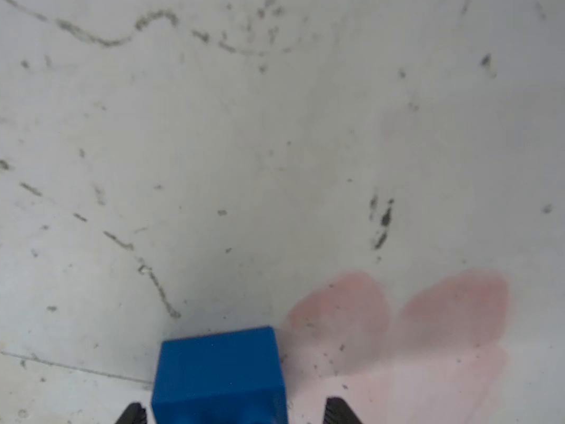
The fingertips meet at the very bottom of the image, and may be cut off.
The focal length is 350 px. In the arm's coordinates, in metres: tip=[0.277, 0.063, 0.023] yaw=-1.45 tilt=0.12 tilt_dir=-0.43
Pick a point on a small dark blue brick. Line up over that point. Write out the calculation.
Small dark blue brick: at (221, 418)
Spot straight below the gripper: (234, 421)
Error right in the image ≈ -0.003 m
Error up in the image ≈ 0.007 m
Image right, in the arm's axes = (cos(yaw), sin(yaw)) = (cos(-1.45), sin(-1.45)) = (0.121, -0.993)
Image up, in the arm's axes = (-sin(yaw), cos(yaw)) = (0.993, 0.121)
Move = error right · image right + error up · image up = -0.003 · (0.121, -0.993) + 0.007 · (0.993, 0.121) = (0.007, 0.004) m
New position = tip + move = (0.277, 0.063) + (0.007, 0.004) = (0.284, 0.067) m
Distance to move = √(0.007² + 0.004²) = 0.008 m
Lined up to begin with (within 0.02 m)? 0.008 < 0.02, so yes
